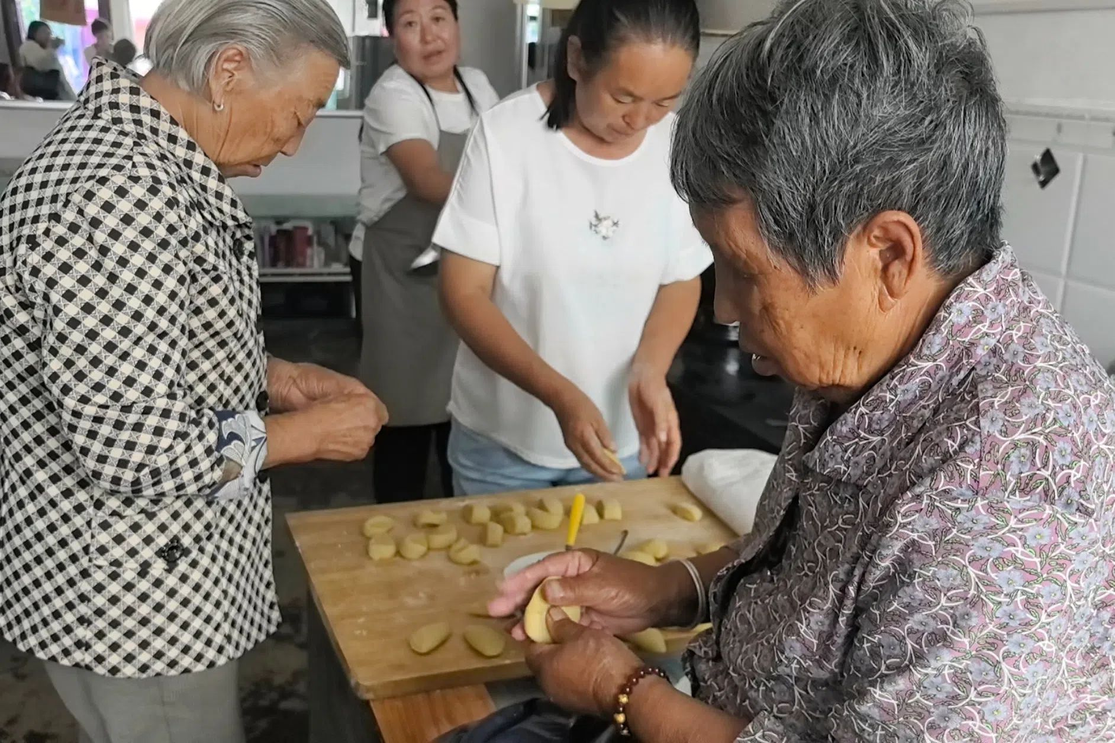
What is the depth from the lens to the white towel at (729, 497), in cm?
145.0
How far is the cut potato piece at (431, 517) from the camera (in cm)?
136.1
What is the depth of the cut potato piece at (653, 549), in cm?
130.3
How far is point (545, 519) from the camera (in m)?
1.373
